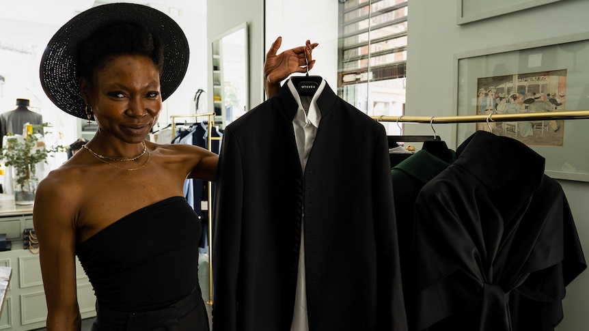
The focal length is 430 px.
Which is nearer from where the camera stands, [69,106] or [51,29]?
[69,106]

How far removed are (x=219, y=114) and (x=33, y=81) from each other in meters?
3.41

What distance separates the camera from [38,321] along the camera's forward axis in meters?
2.99

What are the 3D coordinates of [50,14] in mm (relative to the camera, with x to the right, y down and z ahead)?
(-3258, -2014, 5676)

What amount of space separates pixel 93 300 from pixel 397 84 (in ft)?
8.90

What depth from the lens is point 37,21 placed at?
19.1 feet

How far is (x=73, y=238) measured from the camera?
974 mm

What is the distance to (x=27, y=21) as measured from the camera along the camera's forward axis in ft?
18.9

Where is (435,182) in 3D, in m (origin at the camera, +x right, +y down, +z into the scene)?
(0.35, 0.04, 1.07)

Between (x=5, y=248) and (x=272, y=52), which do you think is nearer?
(x=272, y=52)

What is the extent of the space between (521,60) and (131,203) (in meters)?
1.35

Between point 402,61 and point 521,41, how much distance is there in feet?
3.99

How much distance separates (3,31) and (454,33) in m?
6.07

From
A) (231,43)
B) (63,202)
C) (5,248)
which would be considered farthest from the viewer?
(231,43)

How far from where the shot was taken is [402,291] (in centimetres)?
104

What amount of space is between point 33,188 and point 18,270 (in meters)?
0.65

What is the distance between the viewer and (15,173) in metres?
3.26

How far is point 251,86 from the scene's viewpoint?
358cm

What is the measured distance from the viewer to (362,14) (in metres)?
3.03

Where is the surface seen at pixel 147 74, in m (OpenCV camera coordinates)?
(-0.34, -0.21, 0.99)

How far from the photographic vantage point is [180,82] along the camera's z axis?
1300 mm

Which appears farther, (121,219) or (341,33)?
(341,33)

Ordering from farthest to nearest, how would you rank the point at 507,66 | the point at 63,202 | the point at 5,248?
the point at 5,248 > the point at 507,66 > the point at 63,202
